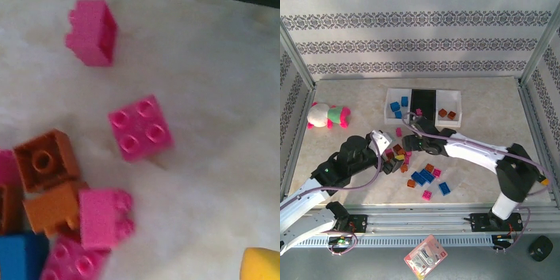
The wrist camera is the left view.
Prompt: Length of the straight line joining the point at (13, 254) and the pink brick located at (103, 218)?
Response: Approximately 5.8 centimeters

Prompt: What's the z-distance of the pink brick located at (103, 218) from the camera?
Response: Approximately 16.9 centimeters

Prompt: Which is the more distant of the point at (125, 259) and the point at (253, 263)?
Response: The point at (125, 259)

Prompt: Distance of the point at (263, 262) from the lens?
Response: Approximately 8.3 centimeters

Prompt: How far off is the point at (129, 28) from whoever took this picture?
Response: Approximately 21.8 centimeters

